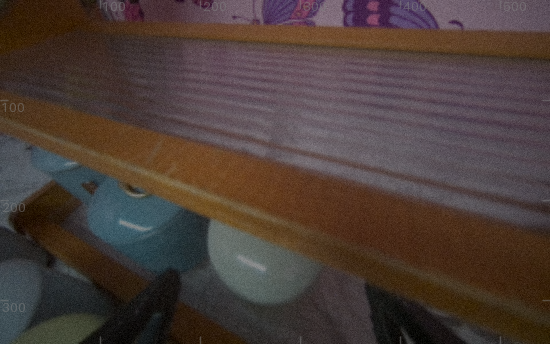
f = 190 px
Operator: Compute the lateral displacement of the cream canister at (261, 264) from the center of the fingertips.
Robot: About 0.2 inches left, I think.
